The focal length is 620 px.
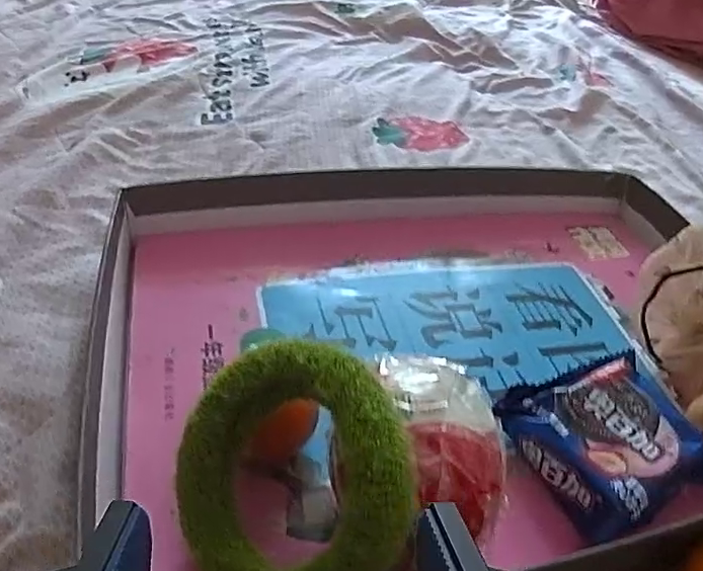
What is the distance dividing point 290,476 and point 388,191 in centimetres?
18.1

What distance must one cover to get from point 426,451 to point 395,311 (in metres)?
0.126

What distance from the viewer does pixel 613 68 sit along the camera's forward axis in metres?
0.642

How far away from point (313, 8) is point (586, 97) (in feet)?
1.030

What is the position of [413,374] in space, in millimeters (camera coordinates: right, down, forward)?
(18, 25, 178)

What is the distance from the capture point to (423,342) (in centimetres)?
26.3

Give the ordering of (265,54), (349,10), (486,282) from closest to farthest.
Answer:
1. (486,282)
2. (265,54)
3. (349,10)

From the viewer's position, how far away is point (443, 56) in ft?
1.947

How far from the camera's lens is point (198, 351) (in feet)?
0.821

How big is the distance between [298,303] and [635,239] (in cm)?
21.4

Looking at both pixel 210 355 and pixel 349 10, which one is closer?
pixel 210 355

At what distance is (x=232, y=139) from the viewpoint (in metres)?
0.409

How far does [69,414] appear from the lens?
214 mm

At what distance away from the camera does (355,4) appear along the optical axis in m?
0.683

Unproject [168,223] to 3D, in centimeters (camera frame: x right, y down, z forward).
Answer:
(-9.3, -3.3, 31.1)

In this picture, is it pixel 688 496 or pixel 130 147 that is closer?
pixel 688 496

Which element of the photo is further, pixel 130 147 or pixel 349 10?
pixel 349 10

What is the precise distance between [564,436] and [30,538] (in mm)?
181

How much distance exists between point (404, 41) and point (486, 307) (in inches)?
16.70

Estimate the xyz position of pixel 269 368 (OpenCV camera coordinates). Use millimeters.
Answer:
(-22, 22, 167)

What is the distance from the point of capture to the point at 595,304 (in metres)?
0.299

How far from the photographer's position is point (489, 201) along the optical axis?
0.354 metres

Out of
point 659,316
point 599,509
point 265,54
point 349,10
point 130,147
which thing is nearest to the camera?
point 599,509
